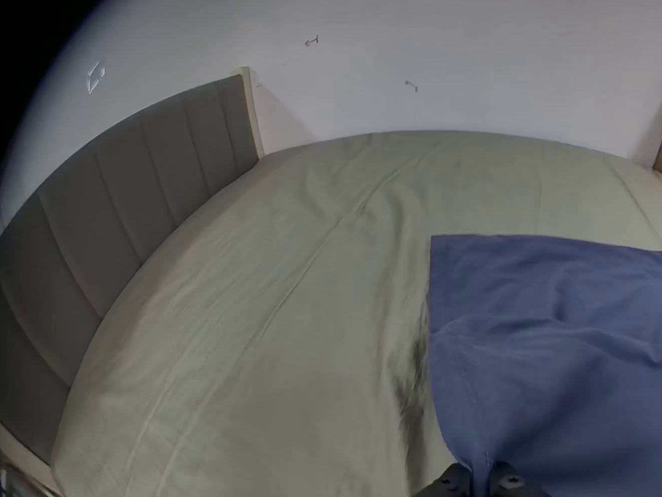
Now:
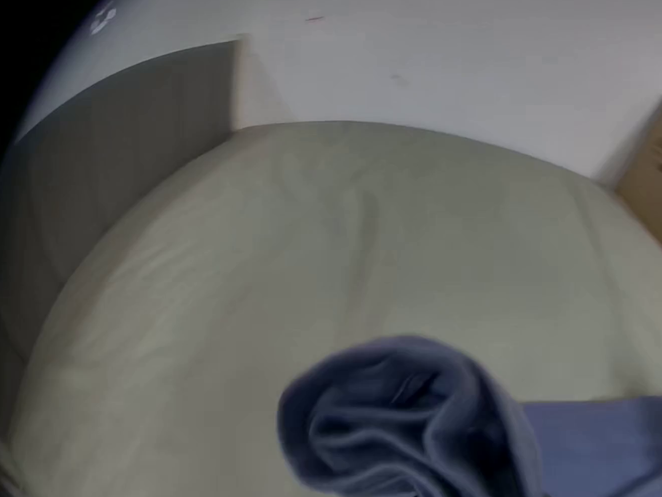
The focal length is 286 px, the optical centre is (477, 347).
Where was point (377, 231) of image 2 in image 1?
[409, 232]
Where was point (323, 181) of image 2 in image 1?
[350, 192]
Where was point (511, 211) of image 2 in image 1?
[552, 198]
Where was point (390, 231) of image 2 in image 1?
[423, 231]
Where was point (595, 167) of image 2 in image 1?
[630, 146]
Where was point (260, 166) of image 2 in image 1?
[286, 187]
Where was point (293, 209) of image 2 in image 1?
[321, 222]
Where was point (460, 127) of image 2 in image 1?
[487, 124]
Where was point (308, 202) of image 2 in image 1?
[336, 214]
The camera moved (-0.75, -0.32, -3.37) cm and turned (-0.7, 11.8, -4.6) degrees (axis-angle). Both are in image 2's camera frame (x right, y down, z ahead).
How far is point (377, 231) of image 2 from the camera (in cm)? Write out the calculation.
Same point in image 1: (409, 232)
Lens distortion: too large to triangulate
Estimated depth: about 34.1 cm
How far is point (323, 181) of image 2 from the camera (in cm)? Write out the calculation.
Same point in image 1: (350, 192)
Lens distortion: too large to triangulate
Estimated depth: about 37.6 cm
